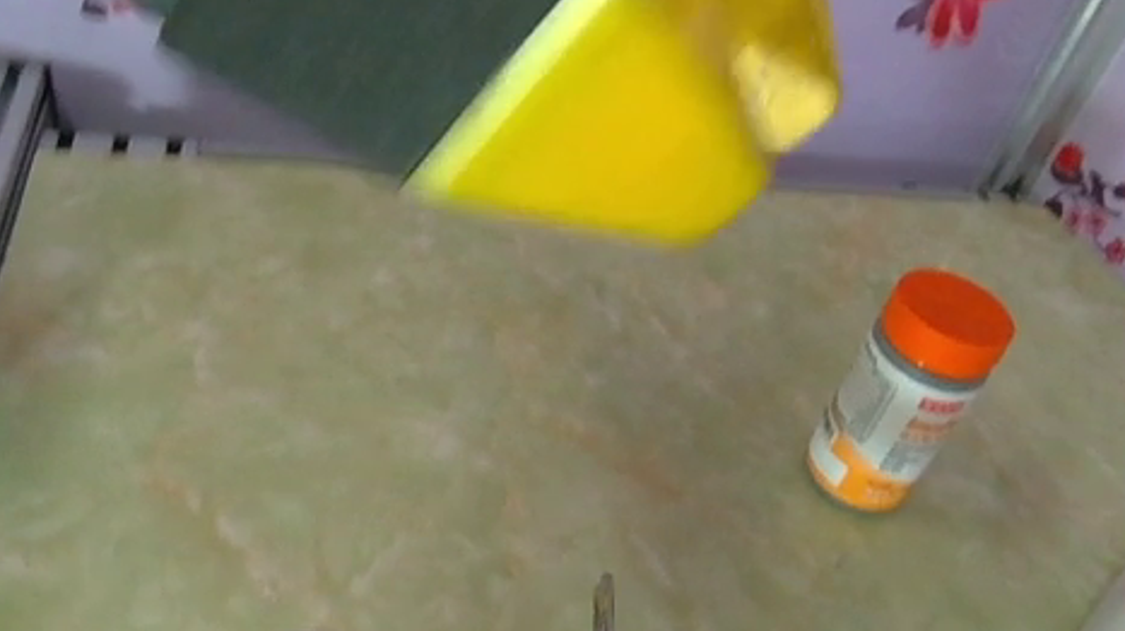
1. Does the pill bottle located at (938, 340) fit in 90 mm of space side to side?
Yep.
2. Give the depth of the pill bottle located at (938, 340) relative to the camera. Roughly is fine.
375 mm.
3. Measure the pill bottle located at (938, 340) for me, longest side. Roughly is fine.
114 mm.
